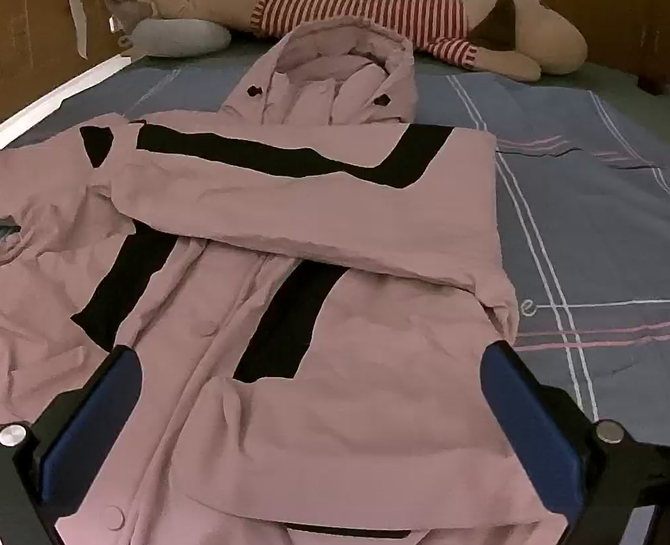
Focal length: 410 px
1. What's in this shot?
A pink hooded jacket with black patches is laid out on a blue-grey bedspread between two gripper fingers, with a stuffed toy behind it.
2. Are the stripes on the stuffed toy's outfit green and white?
No, they're red and white.
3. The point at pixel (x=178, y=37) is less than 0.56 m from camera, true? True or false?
False.
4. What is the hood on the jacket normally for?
It covers the wearer's head to keep off cold, wind or rain.
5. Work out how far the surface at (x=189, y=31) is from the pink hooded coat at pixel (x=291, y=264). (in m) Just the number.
0.839
